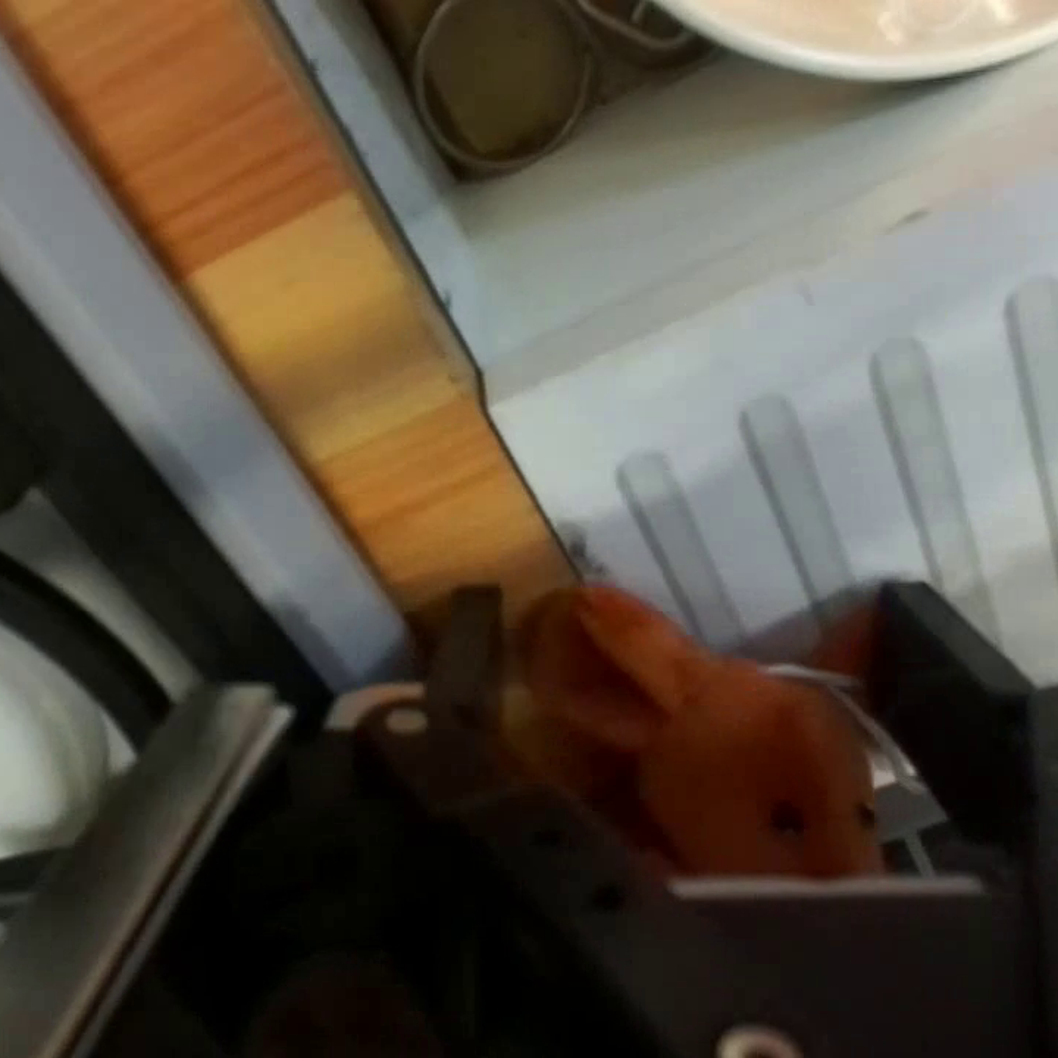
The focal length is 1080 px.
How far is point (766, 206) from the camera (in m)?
0.151
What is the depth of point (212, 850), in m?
0.100
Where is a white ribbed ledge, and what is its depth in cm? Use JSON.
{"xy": [979, 500], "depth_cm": 15.8}
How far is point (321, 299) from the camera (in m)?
0.131
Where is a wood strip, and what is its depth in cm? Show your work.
Location: (381, 388)
Opposite edges: (209, 333), (384, 212)
Apparent size = sqrt((384 - 209)^2 + (333 - 212)^2) = 213 px
Actual size ≈ 2.6 cm
Depth = focal length * actual size / apparent size = 1080 * 2.6 / 213 = 13.2 cm
